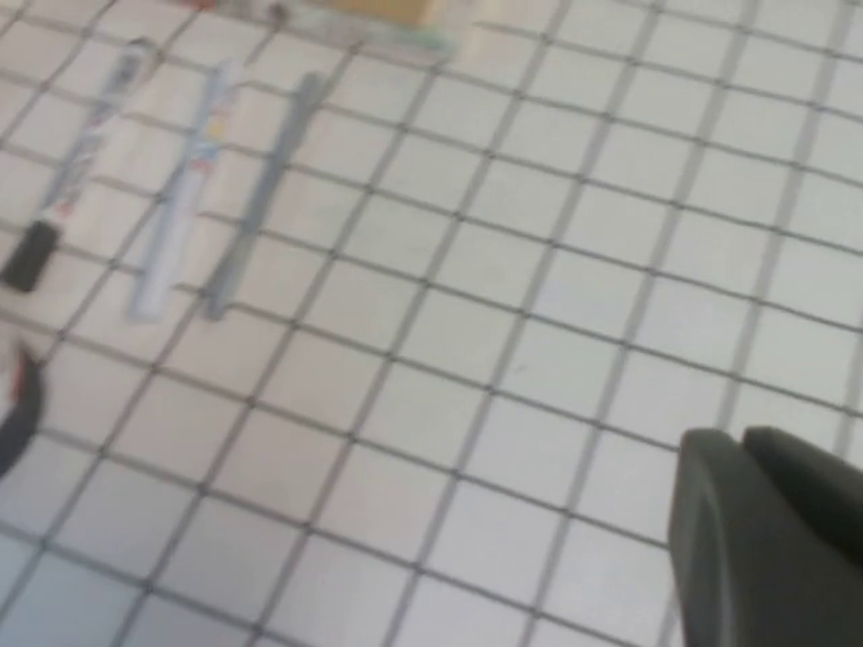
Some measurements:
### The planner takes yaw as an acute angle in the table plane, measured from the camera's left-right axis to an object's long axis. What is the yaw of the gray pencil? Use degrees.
75

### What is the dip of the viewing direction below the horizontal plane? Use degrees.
61

